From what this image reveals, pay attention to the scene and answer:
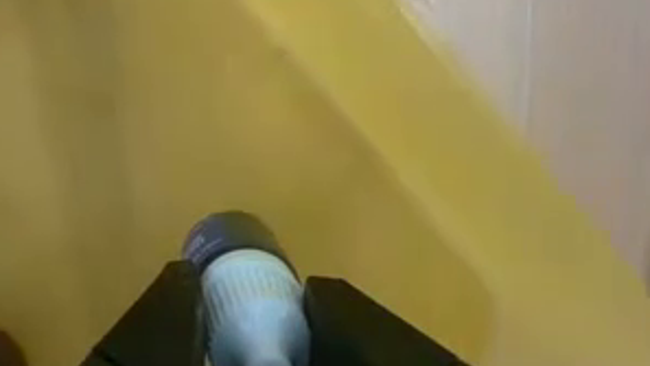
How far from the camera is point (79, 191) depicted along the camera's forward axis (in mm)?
139

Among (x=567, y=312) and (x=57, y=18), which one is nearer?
(x=57, y=18)

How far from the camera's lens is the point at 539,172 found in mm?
152

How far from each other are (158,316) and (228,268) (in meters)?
0.022

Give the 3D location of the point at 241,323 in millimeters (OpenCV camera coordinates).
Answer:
(-11, 19, 95)

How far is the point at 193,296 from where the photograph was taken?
9.1 centimetres

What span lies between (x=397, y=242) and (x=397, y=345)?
70mm

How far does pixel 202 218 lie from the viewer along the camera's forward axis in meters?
0.143

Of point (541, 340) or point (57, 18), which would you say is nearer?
point (57, 18)

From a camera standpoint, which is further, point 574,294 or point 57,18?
point 574,294

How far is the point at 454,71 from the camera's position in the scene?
14.6 cm

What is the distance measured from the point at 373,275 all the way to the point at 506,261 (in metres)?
0.027

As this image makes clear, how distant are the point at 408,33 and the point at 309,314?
7.0cm

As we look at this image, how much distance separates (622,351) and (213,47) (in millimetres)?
107

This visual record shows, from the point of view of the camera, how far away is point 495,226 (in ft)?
0.502

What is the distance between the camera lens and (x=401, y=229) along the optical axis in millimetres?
150

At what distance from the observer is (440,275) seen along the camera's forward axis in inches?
6.04

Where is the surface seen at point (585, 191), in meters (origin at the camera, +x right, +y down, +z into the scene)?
(0.051, 0.002, 0.154)

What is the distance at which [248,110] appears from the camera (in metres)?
0.141

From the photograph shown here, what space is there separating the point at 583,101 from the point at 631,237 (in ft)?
0.100

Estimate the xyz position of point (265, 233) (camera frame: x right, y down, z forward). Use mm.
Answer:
(-11, 9, 132)
